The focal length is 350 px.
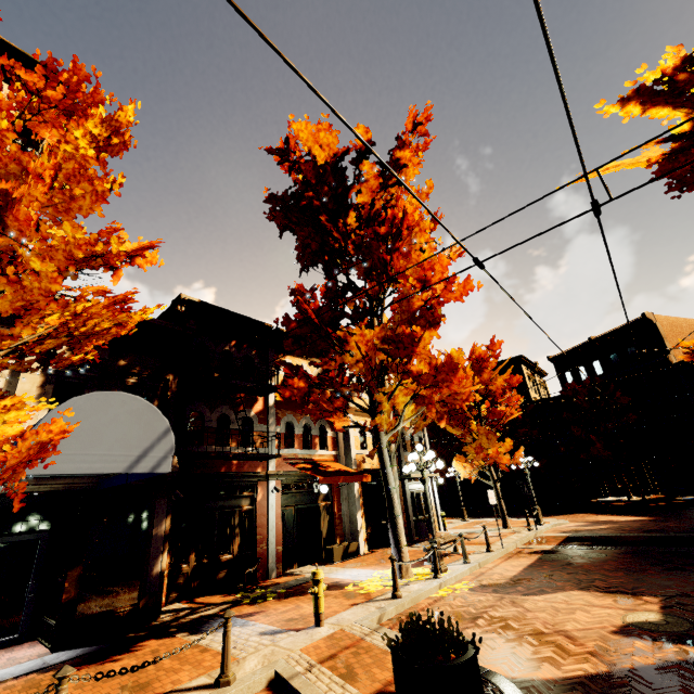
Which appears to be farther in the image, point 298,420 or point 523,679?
point 298,420

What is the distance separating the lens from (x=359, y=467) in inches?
643

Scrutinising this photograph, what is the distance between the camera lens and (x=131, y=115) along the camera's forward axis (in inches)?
296

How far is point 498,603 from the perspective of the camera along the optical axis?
25.1 ft

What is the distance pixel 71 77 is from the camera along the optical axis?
5.04 m

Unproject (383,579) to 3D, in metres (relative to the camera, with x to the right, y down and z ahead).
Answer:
(1.05, 6.70, 10.00)

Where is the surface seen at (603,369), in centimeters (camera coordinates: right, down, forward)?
(2476, 215, 3350)

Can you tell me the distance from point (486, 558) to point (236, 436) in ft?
30.9

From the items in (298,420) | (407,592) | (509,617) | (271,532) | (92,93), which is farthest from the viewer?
(298,420)

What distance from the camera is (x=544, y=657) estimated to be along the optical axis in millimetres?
5195

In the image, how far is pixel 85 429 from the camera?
17.0 ft

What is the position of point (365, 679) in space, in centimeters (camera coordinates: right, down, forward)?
(26, 463, 483)

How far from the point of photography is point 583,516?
21.3 meters

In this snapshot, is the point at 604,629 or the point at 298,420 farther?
the point at 298,420

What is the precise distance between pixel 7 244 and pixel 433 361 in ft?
30.4

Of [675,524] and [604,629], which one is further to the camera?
[675,524]

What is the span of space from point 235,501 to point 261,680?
737 centimetres

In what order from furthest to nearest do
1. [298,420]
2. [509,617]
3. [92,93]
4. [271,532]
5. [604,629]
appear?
[298,420] → [271,532] → [509,617] → [604,629] → [92,93]

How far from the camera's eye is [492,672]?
4.61 m

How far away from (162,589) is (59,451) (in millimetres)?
6469

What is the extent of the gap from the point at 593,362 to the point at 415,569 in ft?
108

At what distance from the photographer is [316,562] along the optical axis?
14.1 metres

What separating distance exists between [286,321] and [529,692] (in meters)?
9.69
